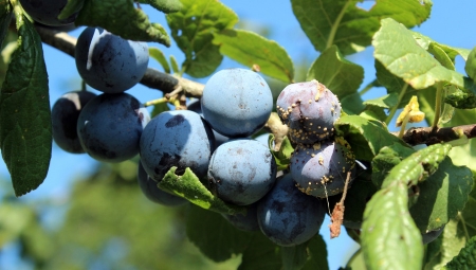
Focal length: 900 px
Query: Estimate the camera's range to the tree branch at 148,76.
a. 0.770 m
b. 0.425 m
Result: b
Query: In this picture, how far from the camera is the plum at 176,144?
a. 0.579 m
b. 0.155 m
c. 0.240 m
d. 0.373 m
Result: d
Query: If you measured straight from the plum at 176,144 to the tree branch at 148,76 with a ruler, what would you get?
a. 0.038 m
b. 0.023 m
c. 0.063 m
Result: c
Query: what depth is the rotten plum at 308,111 at
a. 0.238 m
b. 0.347 m
c. 0.505 m
Result: b
